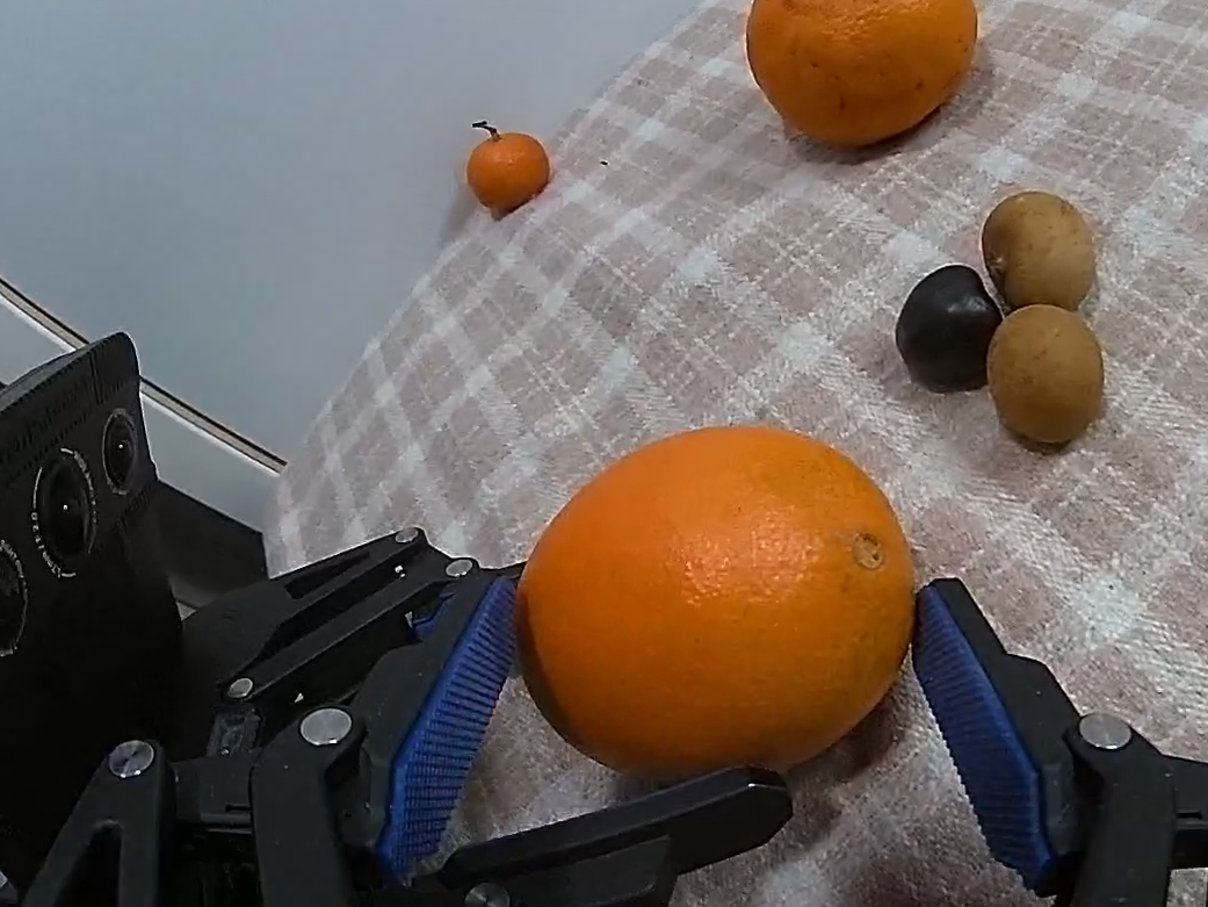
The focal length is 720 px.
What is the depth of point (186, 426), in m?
0.292
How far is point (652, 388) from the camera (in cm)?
20.0
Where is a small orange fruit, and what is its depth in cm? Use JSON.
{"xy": [505, 170], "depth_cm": 28.8}
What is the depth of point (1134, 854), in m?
0.050
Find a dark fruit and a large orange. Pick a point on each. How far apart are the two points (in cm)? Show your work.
Dark fruit: at (949, 316), depth ≈ 14.5 cm
Large orange: at (717, 599), depth ≈ 9.3 cm
Difference in the image plane ≈ 6.7 cm
Depth difference = 14.5 − 9.3 = 5.2 cm
Straight-line distance = √(difference in the image plane² + depth difference²) = √(6.7² + 5.2²) = 8.5 cm
